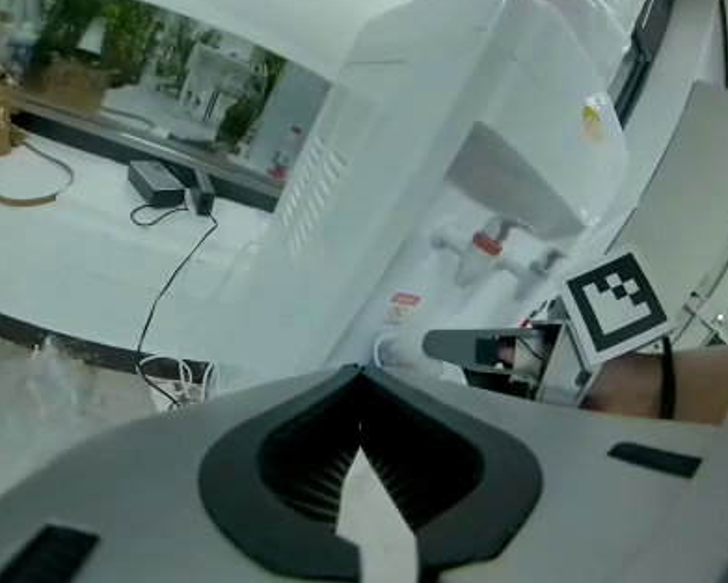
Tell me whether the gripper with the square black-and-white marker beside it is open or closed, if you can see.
I can't tell for certain, because only one of its fingers is clearly visible.
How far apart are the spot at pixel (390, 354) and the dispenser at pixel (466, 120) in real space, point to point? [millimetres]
~238 millimetres
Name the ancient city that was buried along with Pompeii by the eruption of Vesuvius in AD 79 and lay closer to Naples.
Herculaneum
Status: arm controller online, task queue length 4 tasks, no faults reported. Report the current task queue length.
The task queue length is 4 tasks.
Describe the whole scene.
A white water dispenser stands tilted in the view on a white surface, with a black power adapter and cable to its left. A window behind shows green plants, and a gripper with a square black-and-white marker reaches in from the right near a person's arm. A grey casing with a dark opening fills the bottom of the view.
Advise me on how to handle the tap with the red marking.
Work it gently and keep clear of the outlet, since red usually means hot water.
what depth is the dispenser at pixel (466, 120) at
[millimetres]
~147 millimetres
